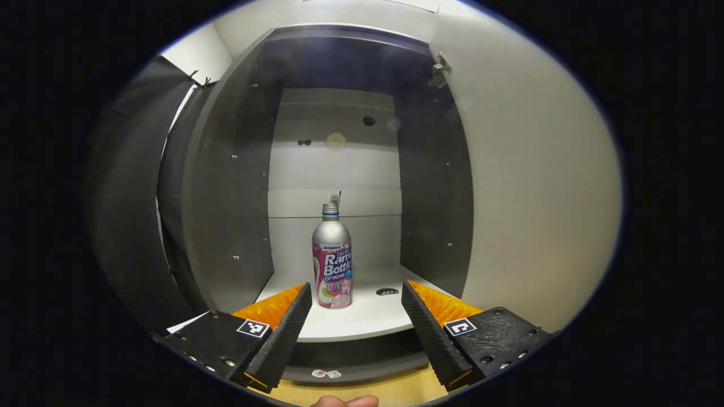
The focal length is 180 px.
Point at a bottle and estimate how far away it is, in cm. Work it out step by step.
Location: (330, 236)
Edges: (313, 256), (351, 255)
Size in pixels = sqrt((351 - 313)^2 + (256 - 255)^2) = 38 px
Actual size: about 5.8 cm
Depth = focal length * actual size / size in pixels = 180 * 5.8 / 38 = 27.5 cm
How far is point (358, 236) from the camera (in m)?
0.477
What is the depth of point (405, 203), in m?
0.481
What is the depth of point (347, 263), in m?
0.268
